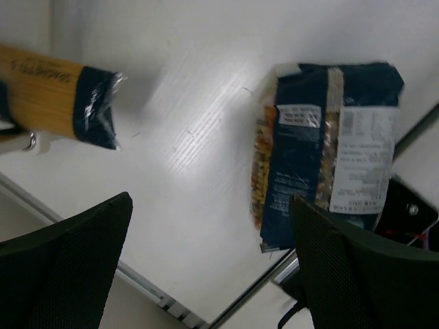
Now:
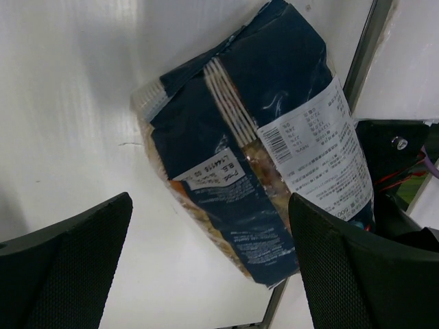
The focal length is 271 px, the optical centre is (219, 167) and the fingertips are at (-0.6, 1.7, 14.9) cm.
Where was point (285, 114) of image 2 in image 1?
[362, 106]
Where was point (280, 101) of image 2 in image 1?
[364, 98]
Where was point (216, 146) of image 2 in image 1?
[315, 101]
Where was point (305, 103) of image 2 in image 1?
[377, 107]
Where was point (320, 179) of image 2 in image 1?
[358, 164]
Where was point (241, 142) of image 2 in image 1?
[328, 109]
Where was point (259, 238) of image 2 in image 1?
[293, 185]
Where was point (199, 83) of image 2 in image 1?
[324, 71]
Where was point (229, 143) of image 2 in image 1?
[322, 105]
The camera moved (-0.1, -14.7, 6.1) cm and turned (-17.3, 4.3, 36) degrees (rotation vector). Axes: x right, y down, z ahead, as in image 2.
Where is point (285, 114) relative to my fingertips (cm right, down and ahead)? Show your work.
Match in image 1: (362, 106)
Lens distortion: small
With the camera's turn undone = (362, 106) rotated by (17.3, -4.3, -36) degrees = (262, -62)
Disparity in y = -62 - 114 = -176 px
Pixels from centre = -62 - 167 = -229 px
Depth = (focal length · move down - pixels from centre · move ahead) / disparity = (271 · (-14.7) - (-229) · 6.1) / (-176) = (-3983.7 - (-1396.9)) / (-176) = -2586.8 / (-176) = 14.7 cm
Right of the camera = (x - centre x) · depth / focal length = (285 - 219) · 14.7 / 271 = 3.6 cm
Down from the camera = (y - centre y) · depth / focal length = (114 - 167) · 14.7 / 271 = -2.9 cm
From the fingertips = (right, down, depth) - fingertips = (3.6, -2.9, 14.7) - (-0.6, 1.7, 14.9) = (4.2, -4.6, -0.2) cm
Between the fingers? no
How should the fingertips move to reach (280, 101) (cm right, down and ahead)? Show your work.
Match in image 1: (364, 98)
Lens distortion: small
With the camera's turn undone = (364, 98) rotated by (17.3, -4.3, -36) degrees = (259, -73)
Disparity in y = -73 - 101 = -174 px
Pixels from centre = -73 - 167 = -240 px
Depth = (focal length · move down - pixels from centre · move ahead) / disparity = (271 · (-14.7) - (-240) · 6.1) / (-174) = (-3983.7 - (-1464)) / (-174) = -2519.7 / (-174) = 14.5 cm
Right of the camera = (x - centre x) · depth / focal length = (280 - 219) · 14.5 / 271 = 3.3 cm
Down from the camera = (y - centre y) · depth / focal length = (101 - 167) · 14.5 / 271 = -3.5 cm
From the fingertips = (right, down, depth) - fingertips = (3.3, -3.5, 14.5) - (-0.6, 1.7, 14.9) = (3.9, -5.2, -0.4) cm
Between the fingers? no
